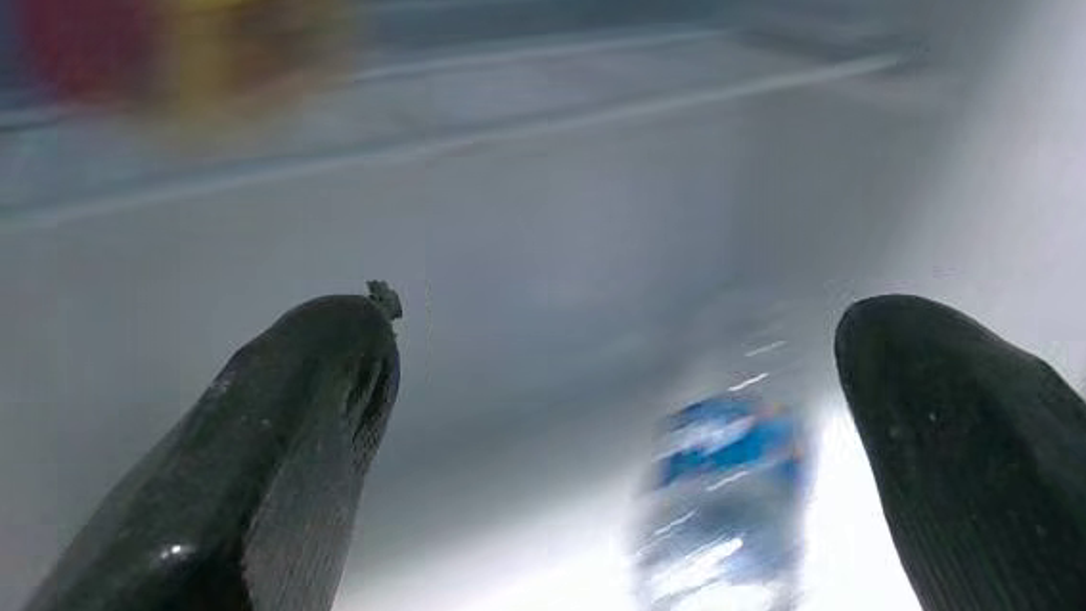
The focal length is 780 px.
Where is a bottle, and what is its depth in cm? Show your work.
Location: (719, 546)
Edges: (646, 502), (801, 509)
Size in pixels = sqrt((801 - 646)^2 + (509 - 502)^2) = 155 px
True size: about 5.8 cm
Distance = focal length * true size / size in pixels = 780 * 5.8 / 155 = 29.2 cm
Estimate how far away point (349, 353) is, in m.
0.082
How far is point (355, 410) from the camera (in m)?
0.082
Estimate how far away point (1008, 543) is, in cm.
6.5
